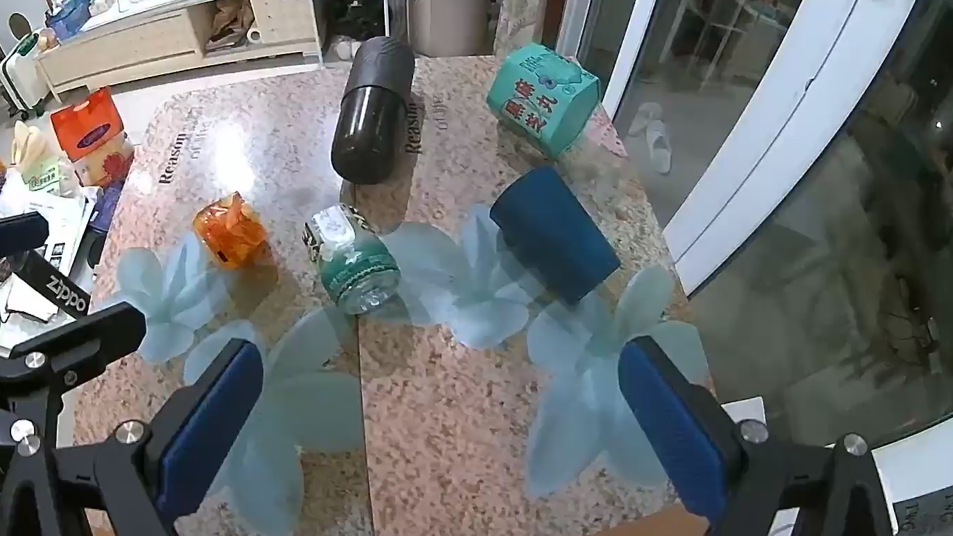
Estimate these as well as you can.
Reading the photo row by row from the top, which of the dark blue cup seen at column 554, row 233 or the teal pack seen at column 543, row 98 would you reach first? The teal pack.
If this photo were mirrored left-to-right, would the black cylinder seen at column 370, row 115 appear on the right or left of the dark blue cup seen at column 554, row 233? Right.
Ranked by vertical place in the image, with rank 1 nearest the top edge, which of the black cylinder seen at column 370, row 115 or the dark blue cup seen at column 554, row 233 has the higher-numbered rank? The dark blue cup.
